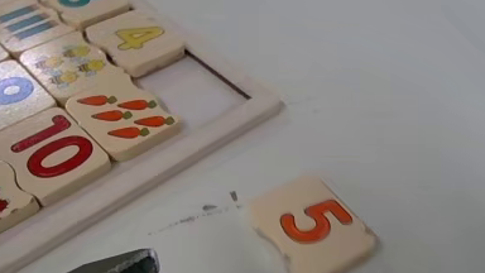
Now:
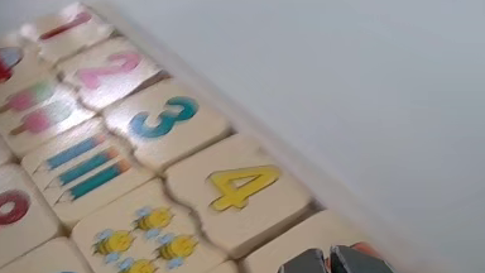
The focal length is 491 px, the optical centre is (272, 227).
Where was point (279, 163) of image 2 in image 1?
[163, 26]
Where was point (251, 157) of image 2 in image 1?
[144, 22]
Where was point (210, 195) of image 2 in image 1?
[116, 41]
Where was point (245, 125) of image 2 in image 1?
[141, 5]
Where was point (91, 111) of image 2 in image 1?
out of view
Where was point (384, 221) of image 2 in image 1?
[226, 58]
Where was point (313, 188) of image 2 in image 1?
[183, 40]
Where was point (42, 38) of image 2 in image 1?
out of view
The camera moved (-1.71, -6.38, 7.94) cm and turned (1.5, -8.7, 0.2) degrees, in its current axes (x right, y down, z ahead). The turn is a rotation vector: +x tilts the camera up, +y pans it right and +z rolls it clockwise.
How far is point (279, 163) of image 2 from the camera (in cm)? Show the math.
Same point in image 1: (163, 26)
Lens distortion: small
With the camera's turn undone = (163, 26) rotated by (-1.5, 8.7, -0.2) degrees = (239, 45)
Shift in y = 45 - 163 = -118 px
Pixels from centre = 45 - 227 = -182 px
Depth = (focal length * move down - pixels from centre * move ahead) / shift = (491 * (-6.38) - (-182) * 7.94) / (-118) = (-3132.58 - (-1445.08)) / (-118) = -1687.5 / (-118) = 14.3 cm
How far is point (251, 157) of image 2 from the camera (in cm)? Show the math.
Same point in image 1: (144, 22)
Lens distortion: small
With the camera's turn undone = (144, 22) rotated by (-1.5, 8.7, -0.2) degrees = (221, 43)
Shift in y = 43 - 157 = -114 px
Pixels from centre = 43 - 227 = -184 px
Depth = (focal length * move down - pixels from centre * move ahead) / shift = (491 * (-6.38) - (-184) * 7.94) / (-114) = (-3132.58 - (-1460.96)) / (-114) = -1671.62 / (-114) = 14.7 cm
